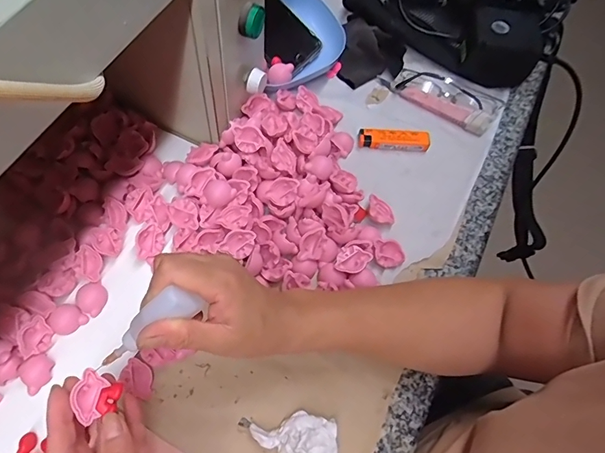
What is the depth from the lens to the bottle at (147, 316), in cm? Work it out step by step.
Edges: (102, 363), (207, 303)
Physical size across the view ≈ 7.8 cm
Size in the image = √((207 − 102)² + (363 − 303)²) = 121 px
Focal length ≈ 410 px
Depth = focal length × physical size / size in the image = 410 × 7.8 / 121 = 26.4 cm
